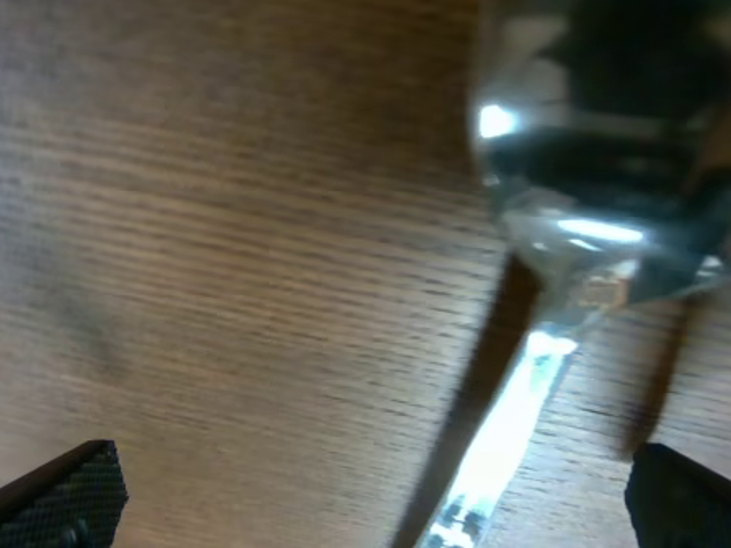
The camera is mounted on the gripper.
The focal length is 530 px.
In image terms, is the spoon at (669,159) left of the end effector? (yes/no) No
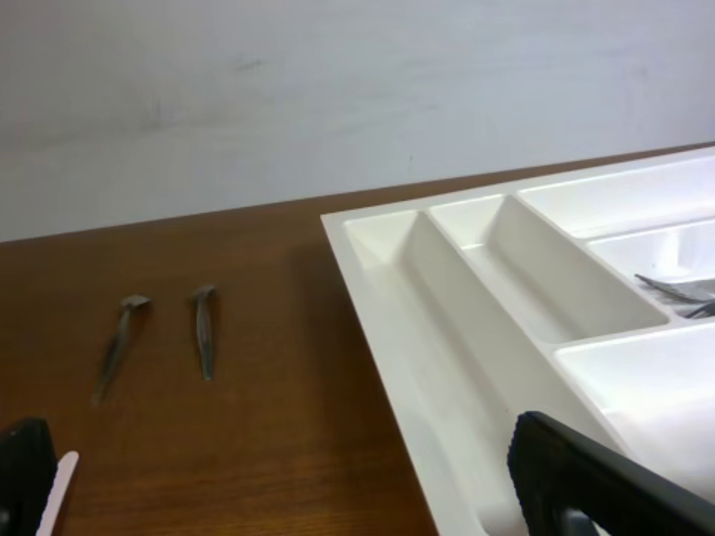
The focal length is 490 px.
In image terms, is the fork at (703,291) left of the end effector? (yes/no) No
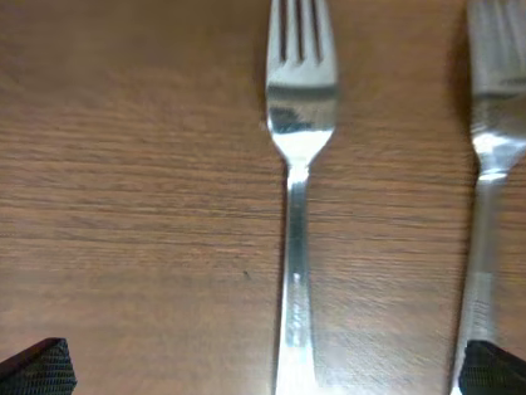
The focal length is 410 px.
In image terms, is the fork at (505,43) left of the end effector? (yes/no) No
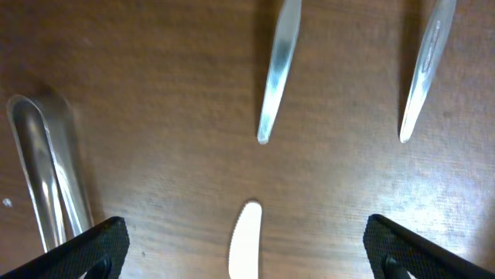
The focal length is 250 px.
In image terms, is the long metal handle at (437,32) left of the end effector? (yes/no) No
